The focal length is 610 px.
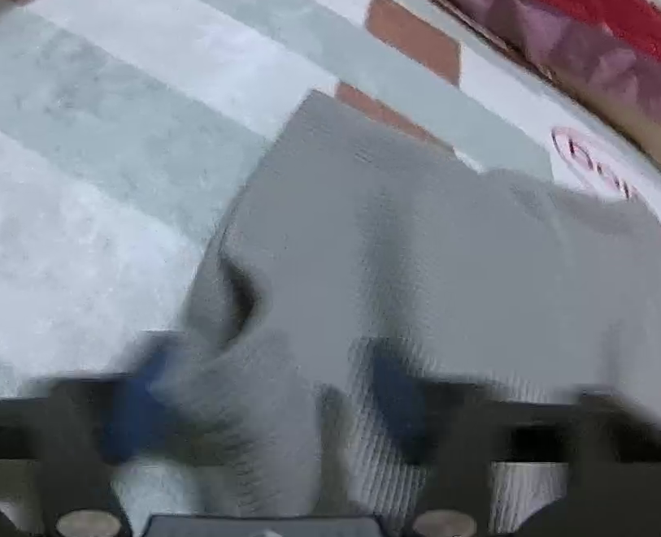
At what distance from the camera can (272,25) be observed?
11.16 inches

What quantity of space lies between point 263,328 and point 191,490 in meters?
0.047

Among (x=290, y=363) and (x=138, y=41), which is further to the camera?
(x=138, y=41)

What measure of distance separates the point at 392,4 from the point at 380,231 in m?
0.228

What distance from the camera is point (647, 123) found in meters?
0.445

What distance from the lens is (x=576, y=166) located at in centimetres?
37.1

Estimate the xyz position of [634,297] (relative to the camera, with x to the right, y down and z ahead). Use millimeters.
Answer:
(164, 18, 298)

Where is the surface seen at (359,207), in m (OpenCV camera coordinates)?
(0.010, -0.021, 0.210)

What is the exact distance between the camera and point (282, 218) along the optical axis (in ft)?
0.642

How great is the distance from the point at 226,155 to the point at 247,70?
5.7 centimetres

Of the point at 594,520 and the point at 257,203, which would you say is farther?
the point at 257,203

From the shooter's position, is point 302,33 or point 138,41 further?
point 302,33

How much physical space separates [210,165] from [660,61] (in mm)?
379

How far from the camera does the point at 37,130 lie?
180mm

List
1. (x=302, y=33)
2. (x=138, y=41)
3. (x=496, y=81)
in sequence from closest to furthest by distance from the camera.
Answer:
1. (x=138, y=41)
2. (x=302, y=33)
3. (x=496, y=81)

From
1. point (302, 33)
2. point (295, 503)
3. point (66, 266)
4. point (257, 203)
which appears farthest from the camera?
point (302, 33)

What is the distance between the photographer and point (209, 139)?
217mm

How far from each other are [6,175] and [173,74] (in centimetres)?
8.8

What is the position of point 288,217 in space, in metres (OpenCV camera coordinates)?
(-0.014, -0.017, 0.196)

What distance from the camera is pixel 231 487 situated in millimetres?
137

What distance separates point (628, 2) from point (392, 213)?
1.023 ft

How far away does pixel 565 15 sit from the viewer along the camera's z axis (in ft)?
1.312

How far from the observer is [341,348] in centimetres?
17.1
